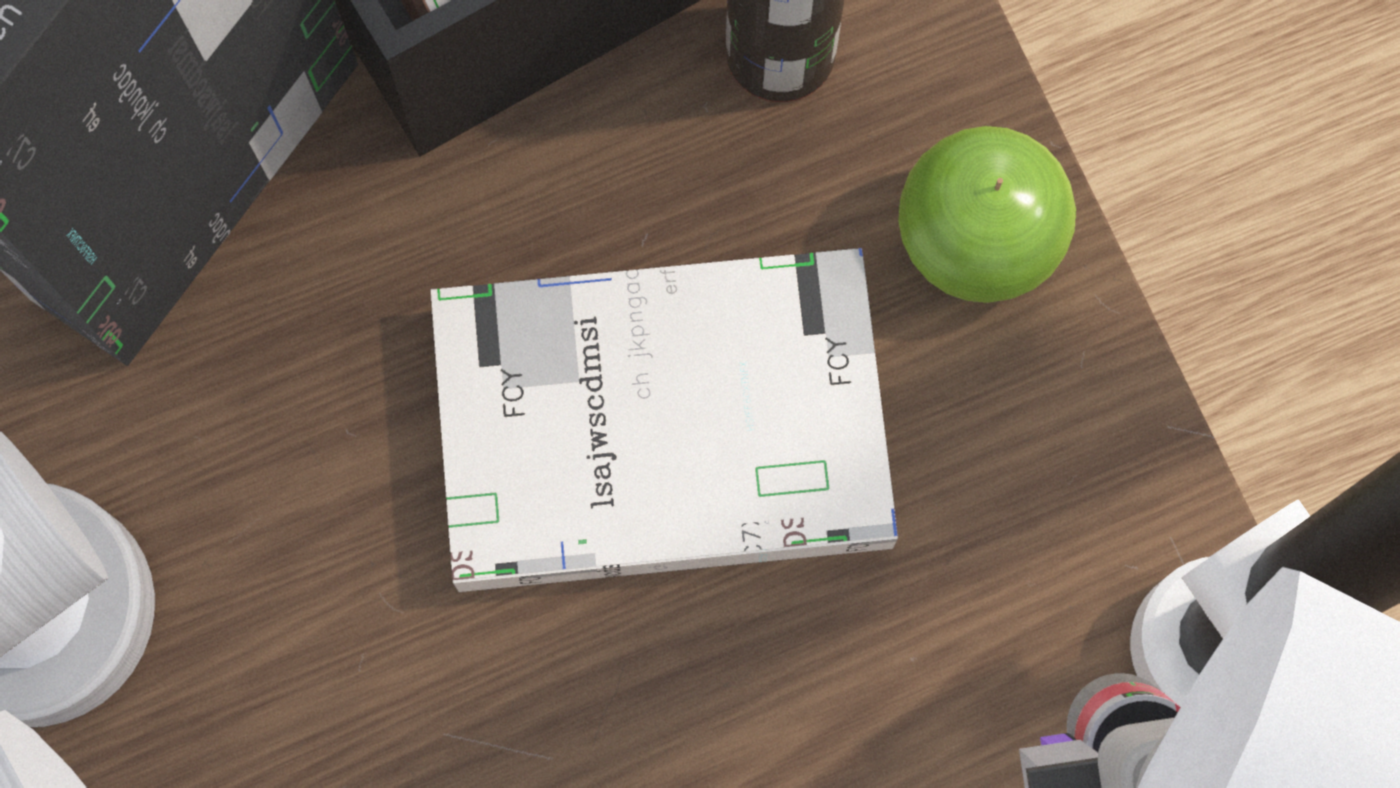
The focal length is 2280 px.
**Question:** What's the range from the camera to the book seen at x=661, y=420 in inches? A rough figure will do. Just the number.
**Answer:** 40

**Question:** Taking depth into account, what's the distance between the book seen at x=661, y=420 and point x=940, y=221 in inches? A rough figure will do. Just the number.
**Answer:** 6

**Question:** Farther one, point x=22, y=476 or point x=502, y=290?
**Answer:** point x=502, y=290

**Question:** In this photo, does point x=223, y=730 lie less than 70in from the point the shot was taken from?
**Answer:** Yes

